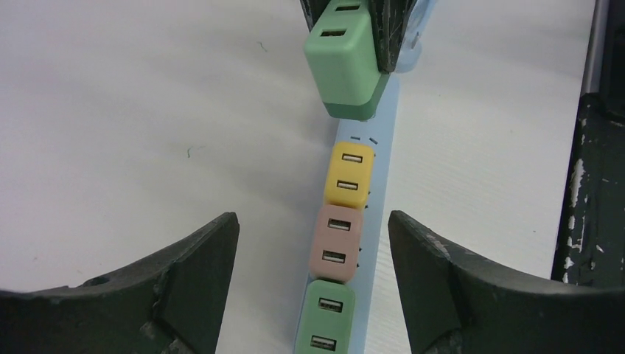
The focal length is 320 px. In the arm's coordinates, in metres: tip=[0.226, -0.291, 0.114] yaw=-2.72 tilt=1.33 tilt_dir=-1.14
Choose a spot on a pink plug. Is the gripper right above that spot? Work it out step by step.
Pink plug: pixel (337, 243)
Going straight down, the gripper lands at: (316, 233)
Error right in the image ≈ 0.012 m
Error up in the image ≈ -0.005 m
Image right, in the arm's axes = (cos(yaw), sin(yaw)) = (cos(-2.72), sin(-2.72)) = (-0.912, -0.409)
Image up, in the arm's axes = (-sin(yaw), cos(yaw)) = (0.409, -0.912)
Move = error right × image right + error up × image up = 0.012 × (-0.912, -0.409) + (-0.005) × (0.409, -0.912) = (-0.013, 0.000) m
New position = tip + move = (0.226, -0.291) + (-0.013, 0.000) = (0.213, -0.291) m
Distance to move = √((-0.013)² + 0.000²) = 0.013 m
Lined up (within 0.02 m)? 0.013 < 0.02, so yes
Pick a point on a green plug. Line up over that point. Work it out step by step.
Green plug: pixel (324, 321)
Going straight down, the gripper lands at: (316, 233)
Error right in the image ≈ 0.005 m
Error up in the image ≈ -0.044 m
Image right, in the arm's axes = (cos(yaw), sin(yaw)) = (cos(-2.72), sin(-2.72)) = (-0.912, -0.409)
Image up, in the arm's axes = (-sin(yaw), cos(yaw)) = (0.409, -0.912)
Move = error right × image right + error up × image up = 0.005 × (-0.912, -0.409) + (-0.044) × (0.409, -0.912) = (-0.023, 0.038) m
New position = tip + move = (0.226, -0.291) + (-0.023, 0.038) = (0.203, -0.253) m
Distance to move = √((-0.023)² + 0.038²) = 0.044 m
Lined up before the move (within 0.02 m)? 0.044 ≥ 0.02, so no
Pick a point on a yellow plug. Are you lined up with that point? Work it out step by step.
Yellow plug: pixel (348, 173)
Going straight down, the gripper lands at: (316, 233)
Error right in the image ≈ 0.019 m
Error up in the image ≈ 0.035 m
Image right, in the arm's axes = (cos(yaw), sin(yaw)) = (cos(-2.72), sin(-2.72)) = (-0.912, -0.409)
Image up, in the arm's axes = (-sin(yaw), cos(yaw)) = (0.409, -0.912)
Move = error right × image right + error up × image up = 0.019 × (-0.912, -0.409) + 0.035 × (0.409, -0.912) = (-0.003, -0.040) m
New position = tip + move = (0.226, -0.291) + (-0.003, -0.040) = (0.223, -0.331) m
Distance to move = √((-0.003)² + (-0.040)²) = 0.040 m
Lined up (within 0.02 m)? 0.040 ≥ 0.02, so no
